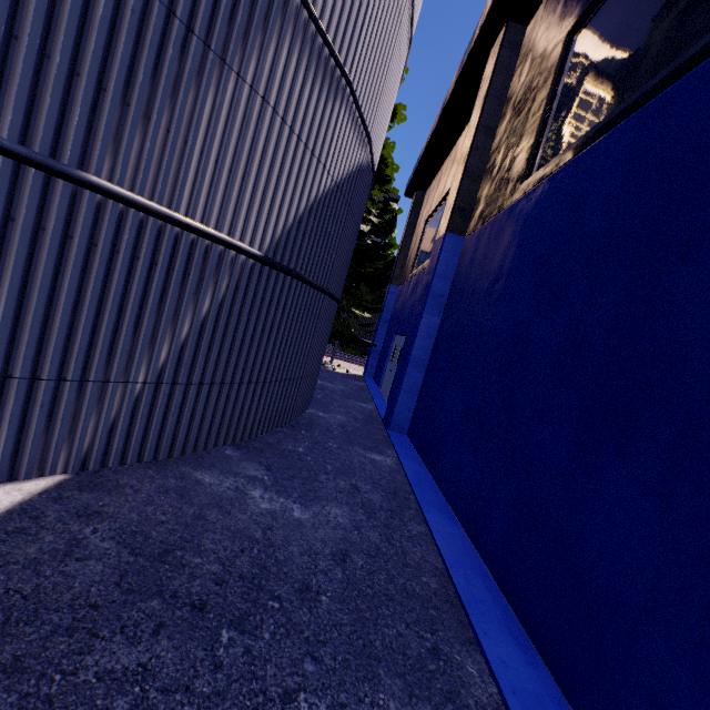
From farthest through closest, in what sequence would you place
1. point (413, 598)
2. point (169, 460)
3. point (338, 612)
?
point (169, 460) > point (413, 598) > point (338, 612)

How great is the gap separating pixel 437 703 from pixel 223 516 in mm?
2368

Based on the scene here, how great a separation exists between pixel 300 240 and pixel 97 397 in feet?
11.3

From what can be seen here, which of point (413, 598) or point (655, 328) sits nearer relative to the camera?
point (655, 328)

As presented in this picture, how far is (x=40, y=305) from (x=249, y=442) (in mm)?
3362

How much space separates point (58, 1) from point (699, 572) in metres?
5.78

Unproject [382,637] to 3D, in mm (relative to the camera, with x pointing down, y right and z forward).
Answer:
(2137, 206, 2688)

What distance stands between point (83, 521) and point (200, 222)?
312 centimetres

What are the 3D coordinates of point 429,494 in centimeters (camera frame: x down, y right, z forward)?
(218, 117, 556)

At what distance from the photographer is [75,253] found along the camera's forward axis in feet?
10.4

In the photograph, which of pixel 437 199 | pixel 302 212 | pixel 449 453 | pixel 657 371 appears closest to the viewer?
pixel 657 371

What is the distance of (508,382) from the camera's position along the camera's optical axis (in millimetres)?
4582

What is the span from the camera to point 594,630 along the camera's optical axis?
97.2 inches

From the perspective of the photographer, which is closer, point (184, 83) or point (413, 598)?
point (413, 598)

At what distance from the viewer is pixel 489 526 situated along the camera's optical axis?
409 centimetres

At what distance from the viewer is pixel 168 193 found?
3.66m

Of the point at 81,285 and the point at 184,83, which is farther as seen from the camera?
the point at 184,83

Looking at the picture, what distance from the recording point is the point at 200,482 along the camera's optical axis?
13.5 feet

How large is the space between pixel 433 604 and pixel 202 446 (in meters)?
3.45

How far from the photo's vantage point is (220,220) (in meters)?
4.19

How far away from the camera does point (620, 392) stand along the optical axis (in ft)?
9.20

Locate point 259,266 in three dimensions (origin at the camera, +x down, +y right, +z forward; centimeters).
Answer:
(-122, -133, 493)

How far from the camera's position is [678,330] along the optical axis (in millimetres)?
2469
